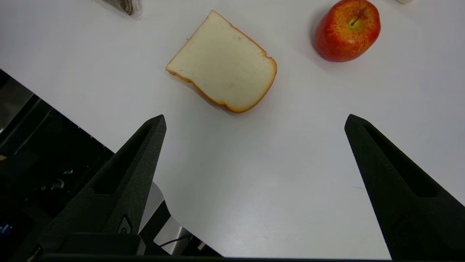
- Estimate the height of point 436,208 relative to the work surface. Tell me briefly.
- It's 27.3 centimeters up.
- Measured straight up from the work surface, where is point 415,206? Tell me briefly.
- It's 27.2 centimeters up.
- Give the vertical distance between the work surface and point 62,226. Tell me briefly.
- Its height is 27.5 centimeters.
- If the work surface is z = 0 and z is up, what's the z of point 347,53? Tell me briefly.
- Its height is 4.9 centimeters.
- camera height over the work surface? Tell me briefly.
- It's 34.0 centimeters up.
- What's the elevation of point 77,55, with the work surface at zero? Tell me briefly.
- It's 0.0 centimeters up.
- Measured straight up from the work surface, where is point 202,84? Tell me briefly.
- Its height is 2.2 centimeters.
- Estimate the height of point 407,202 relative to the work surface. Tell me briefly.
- It's 26.9 centimeters up.
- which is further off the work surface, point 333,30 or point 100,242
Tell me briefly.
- It's point 100,242.
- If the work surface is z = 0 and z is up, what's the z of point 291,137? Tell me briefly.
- Its height is 0.0 centimeters.
